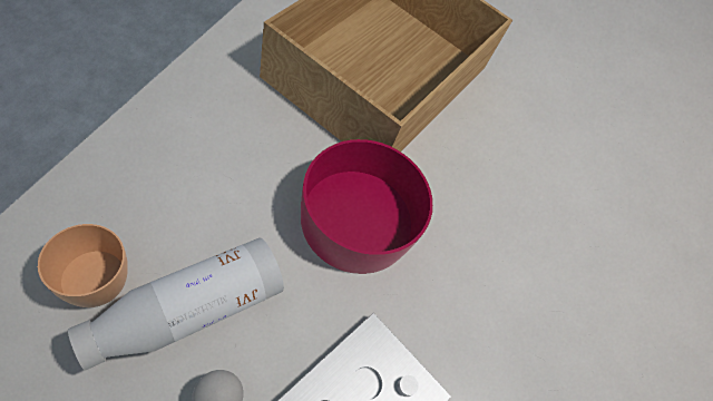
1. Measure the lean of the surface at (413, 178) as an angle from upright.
3°
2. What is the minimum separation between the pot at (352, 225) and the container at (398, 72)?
0.6 cm
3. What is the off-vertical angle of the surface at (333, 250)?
3°
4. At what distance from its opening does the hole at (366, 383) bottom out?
0.5 cm
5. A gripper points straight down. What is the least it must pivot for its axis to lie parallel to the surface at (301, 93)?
0°
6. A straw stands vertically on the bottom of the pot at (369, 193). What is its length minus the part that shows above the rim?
4.3 cm
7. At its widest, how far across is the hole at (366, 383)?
2.4 cm
